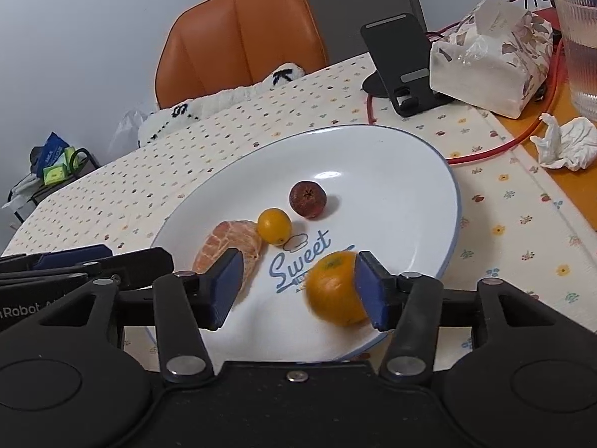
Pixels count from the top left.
Operator: Am I right that the small yellow kumquat is wider than 4 cm? True or false?
Robot: False
Operator: How wide is the dark red fruit where the fingers would close on it? I need it in cm. Just the number.
Robot: 2.8
Operator: Which is closer to the camera if you compare the tissue pack and the mandarin?
Robot: mandarin
Operator: distance from camera to the crumpled tissue? I need it in cm. Just the number.
Robot: 20.7
Operator: Hey, which is nearer the camera, the black phone stand or the dark red fruit?
Robot: dark red fruit
